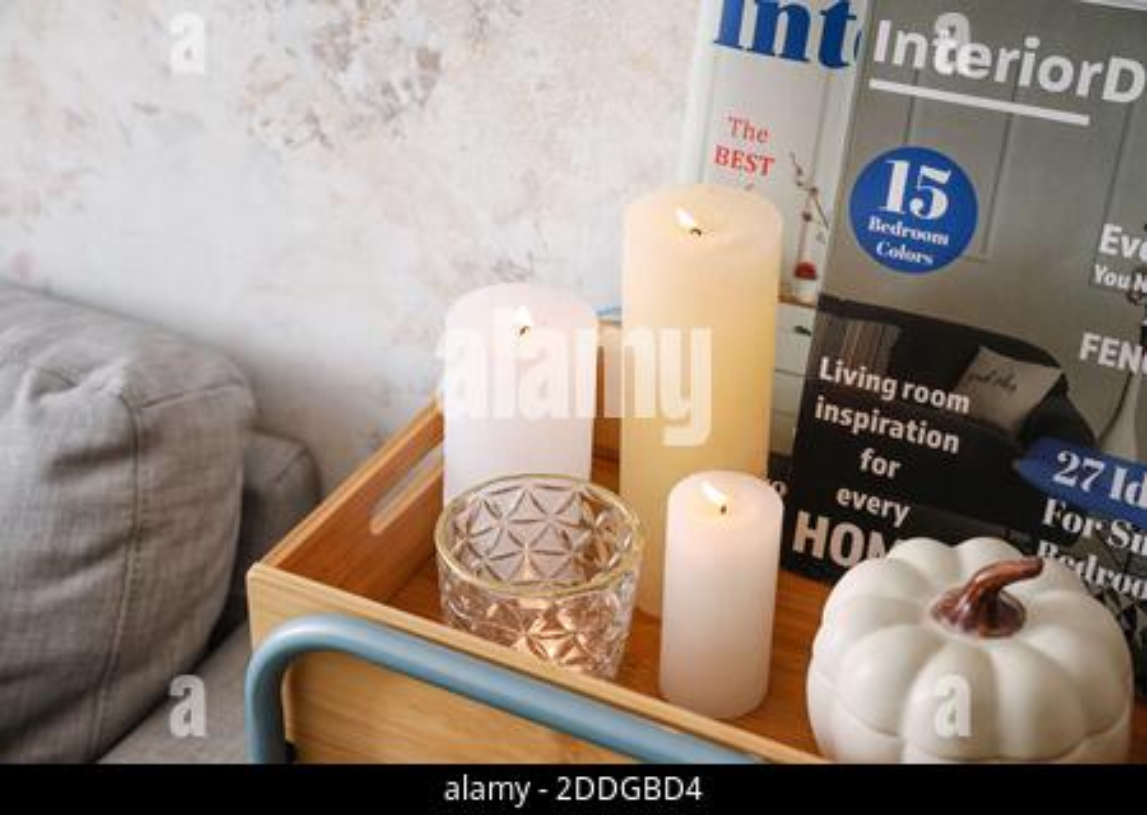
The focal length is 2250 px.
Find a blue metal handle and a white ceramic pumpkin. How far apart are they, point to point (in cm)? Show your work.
Blue metal handle: pixel (452, 681), depth ≈ 88.9 cm
White ceramic pumpkin: pixel (969, 660), depth ≈ 86.0 cm
Offset in the image plane ≈ 19.9 cm
Depth offset = 88.9 - 86.0 = 2.9 cm
Straight-line distance = √(offset in the image plane² + depth offset²) = √(19.9² + 2.9²) = 20.1 cm
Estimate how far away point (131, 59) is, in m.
1.185
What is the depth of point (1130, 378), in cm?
93.0
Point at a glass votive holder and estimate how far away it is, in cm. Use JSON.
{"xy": [541, 569], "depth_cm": 100.8}
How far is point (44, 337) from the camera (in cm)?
119.5
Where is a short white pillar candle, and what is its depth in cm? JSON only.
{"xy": [720, 592], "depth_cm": 94.1}
